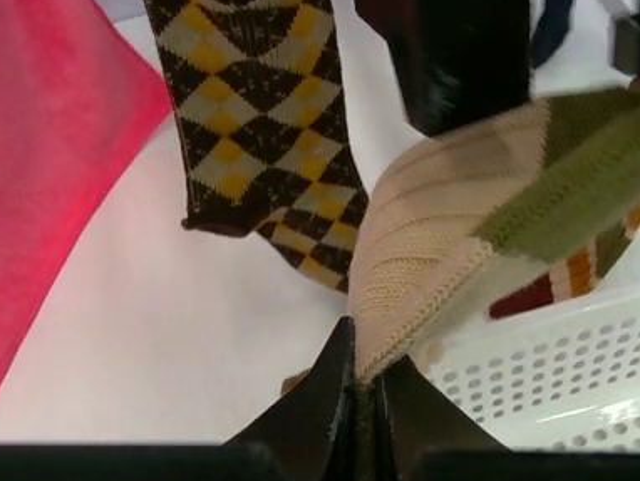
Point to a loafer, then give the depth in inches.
The camera can't see the loafer from here.

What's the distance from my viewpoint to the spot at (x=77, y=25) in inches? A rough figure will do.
Somewhere near 18 inches.

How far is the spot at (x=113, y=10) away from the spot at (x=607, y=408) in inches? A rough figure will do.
Looks like 23 inches.

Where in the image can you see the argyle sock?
(x=238, y=91)

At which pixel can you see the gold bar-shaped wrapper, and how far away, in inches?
I can't find the gold bar-shaped wrapper in this picture.

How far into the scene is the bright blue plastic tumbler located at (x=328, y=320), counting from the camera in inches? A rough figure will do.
This image doesn't seem to have a bright blue plastic tumbler in it.

